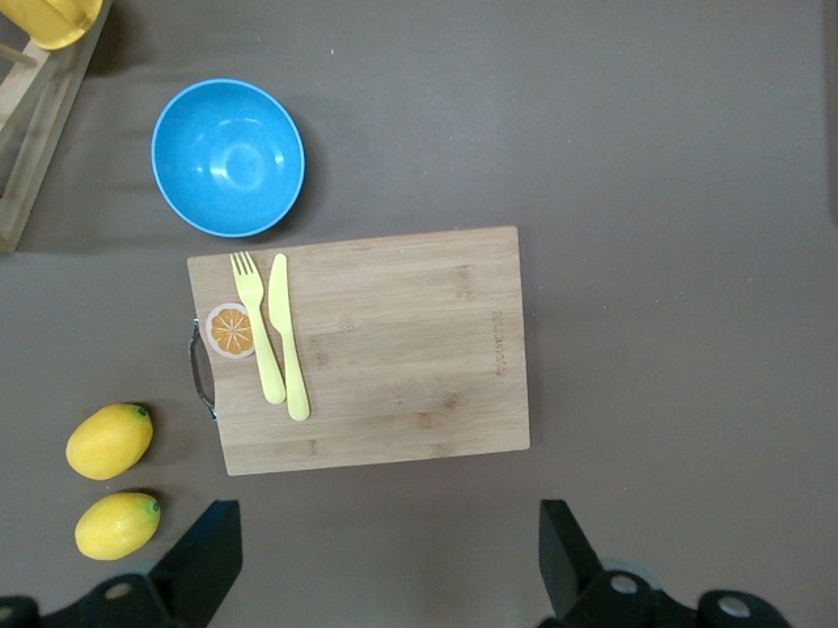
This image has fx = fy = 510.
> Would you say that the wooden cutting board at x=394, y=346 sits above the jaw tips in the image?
Yes.
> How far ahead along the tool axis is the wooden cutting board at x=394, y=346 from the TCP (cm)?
35.8 cm.
